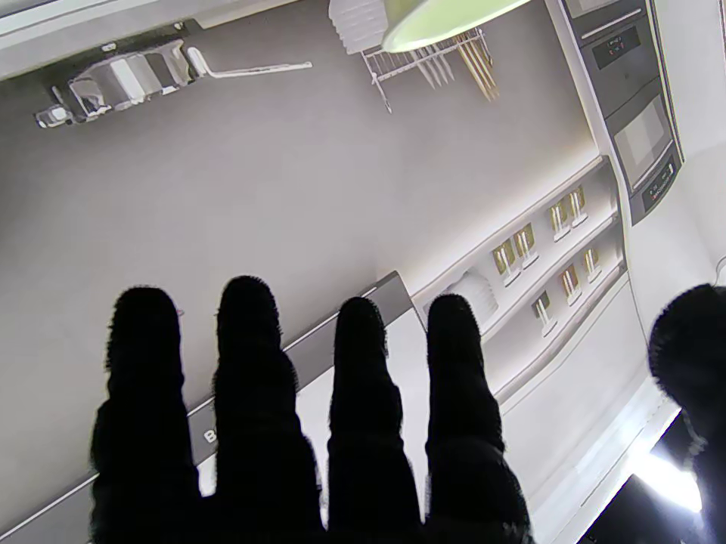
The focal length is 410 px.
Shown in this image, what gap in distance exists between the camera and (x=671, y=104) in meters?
0.84

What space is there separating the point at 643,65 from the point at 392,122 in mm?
574

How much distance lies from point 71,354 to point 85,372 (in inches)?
0.82

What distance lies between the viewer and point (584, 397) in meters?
0.79

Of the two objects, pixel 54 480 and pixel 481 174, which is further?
pixel 481 174

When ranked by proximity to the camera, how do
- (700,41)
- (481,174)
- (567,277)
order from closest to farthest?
(481,174)
(567,277)
(700,41)

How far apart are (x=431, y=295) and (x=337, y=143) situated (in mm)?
229

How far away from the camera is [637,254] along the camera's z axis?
841mm

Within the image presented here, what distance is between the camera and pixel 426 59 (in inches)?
20.50

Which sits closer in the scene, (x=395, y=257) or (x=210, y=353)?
(x=210, y=353)

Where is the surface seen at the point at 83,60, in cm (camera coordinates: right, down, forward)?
(-25.5, -19.4, 35.8)

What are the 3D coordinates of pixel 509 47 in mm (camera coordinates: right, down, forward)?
(204, -316, 588)

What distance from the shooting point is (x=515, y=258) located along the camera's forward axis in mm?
639

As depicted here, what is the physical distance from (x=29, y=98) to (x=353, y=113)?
31.5 centimetres

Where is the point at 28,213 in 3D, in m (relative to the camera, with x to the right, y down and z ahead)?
(-0.297, -0.052, 0.346)

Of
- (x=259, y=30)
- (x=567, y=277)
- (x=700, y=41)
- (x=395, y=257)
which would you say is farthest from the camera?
(x=700, y=41)

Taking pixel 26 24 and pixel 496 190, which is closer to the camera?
pixel 26 24

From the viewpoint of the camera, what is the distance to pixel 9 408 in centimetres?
34.7

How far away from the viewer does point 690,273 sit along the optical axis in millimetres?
943

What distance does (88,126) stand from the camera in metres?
0.36

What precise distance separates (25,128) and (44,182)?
48 millimetres

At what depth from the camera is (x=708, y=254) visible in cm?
97.4

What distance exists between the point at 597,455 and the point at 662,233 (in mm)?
465
